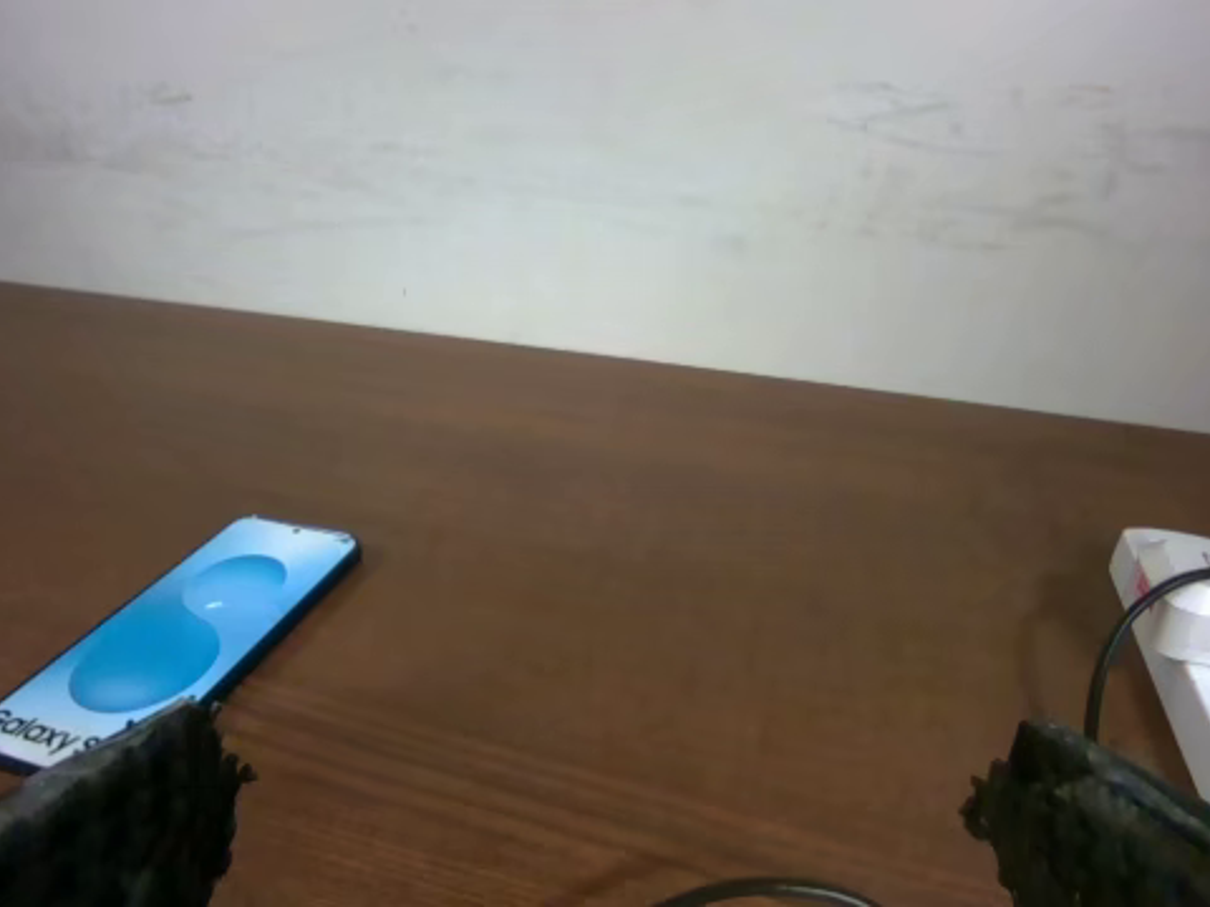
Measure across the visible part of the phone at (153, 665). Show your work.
Physical span ≈ 16.0 cm
Opposite edges: (17, 770), (331, 529)
Apparent span = √((331 - 17)² + (770 - 529)²) = 396 px
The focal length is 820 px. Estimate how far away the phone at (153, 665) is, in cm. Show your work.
Distance = focal length × physical span / apparent span = 820 × 16.0 / 396 = 33.1 cm
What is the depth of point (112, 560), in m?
0.403
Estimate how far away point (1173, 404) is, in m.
0.557
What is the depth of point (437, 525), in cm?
43.8
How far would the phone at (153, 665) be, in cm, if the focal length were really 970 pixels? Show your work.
Distance = focal length × physical span / apparent span = 970 × 16.0 / 396 = 39.2 cm
